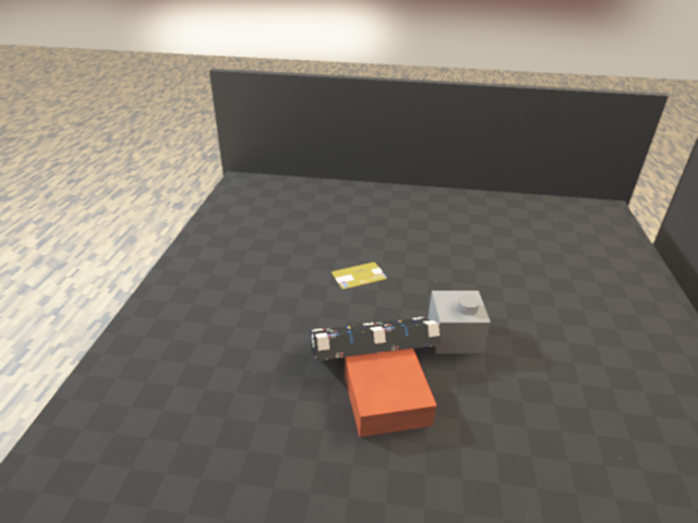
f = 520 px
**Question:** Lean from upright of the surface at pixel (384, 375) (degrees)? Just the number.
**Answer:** 90

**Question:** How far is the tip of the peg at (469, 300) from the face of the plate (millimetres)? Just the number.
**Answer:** 15

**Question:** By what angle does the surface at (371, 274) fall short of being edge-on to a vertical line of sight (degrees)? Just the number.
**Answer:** 90

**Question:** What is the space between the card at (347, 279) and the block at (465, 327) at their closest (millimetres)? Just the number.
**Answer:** 128

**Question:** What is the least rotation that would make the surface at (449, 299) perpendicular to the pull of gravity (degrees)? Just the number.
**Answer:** 0

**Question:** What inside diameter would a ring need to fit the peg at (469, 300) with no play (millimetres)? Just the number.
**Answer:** 31

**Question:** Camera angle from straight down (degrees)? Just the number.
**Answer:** 55

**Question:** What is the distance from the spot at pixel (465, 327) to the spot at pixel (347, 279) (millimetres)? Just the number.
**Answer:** 253

